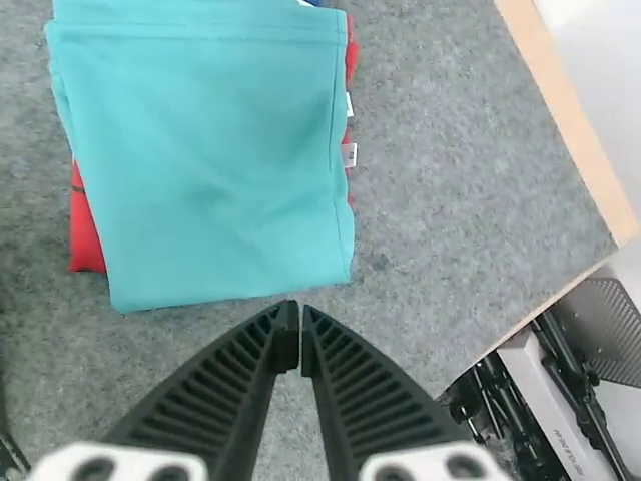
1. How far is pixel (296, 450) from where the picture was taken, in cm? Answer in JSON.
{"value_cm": 30}
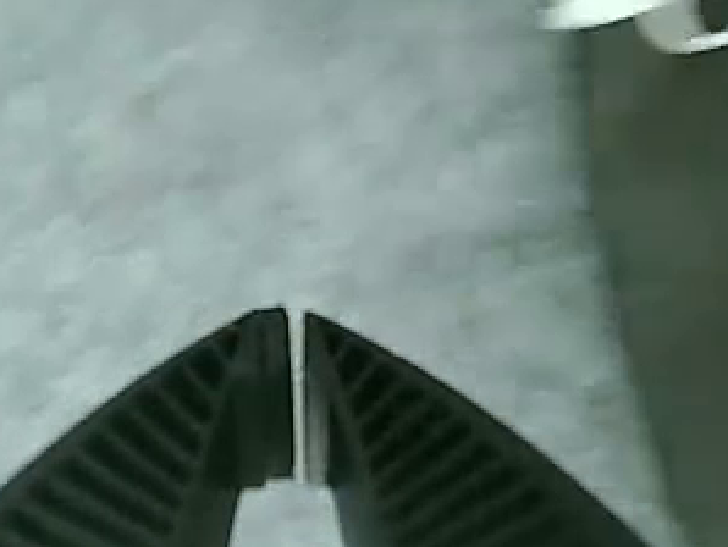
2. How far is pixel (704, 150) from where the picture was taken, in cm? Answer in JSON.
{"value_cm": 19}
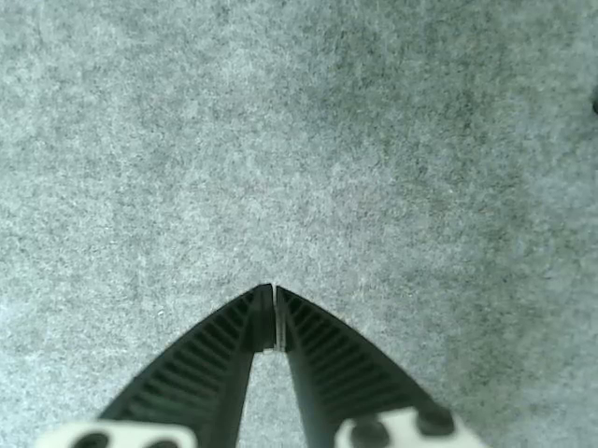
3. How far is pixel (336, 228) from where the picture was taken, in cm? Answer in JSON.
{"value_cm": 19}
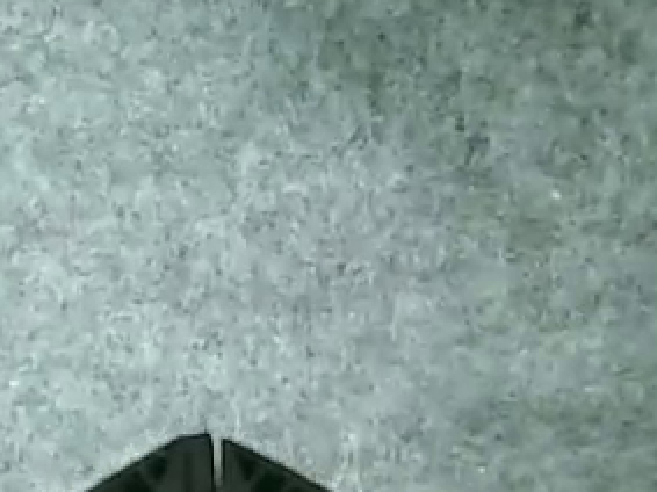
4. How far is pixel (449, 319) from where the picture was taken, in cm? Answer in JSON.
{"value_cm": 19}
